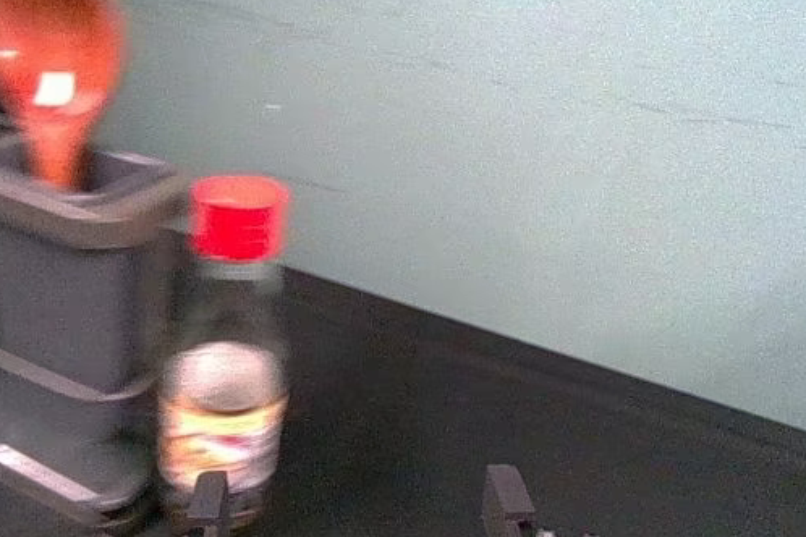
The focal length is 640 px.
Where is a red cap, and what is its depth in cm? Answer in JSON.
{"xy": [240, 209], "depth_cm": 21.9}
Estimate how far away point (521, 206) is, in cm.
74.2
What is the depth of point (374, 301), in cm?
49.9
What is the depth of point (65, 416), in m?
0.28
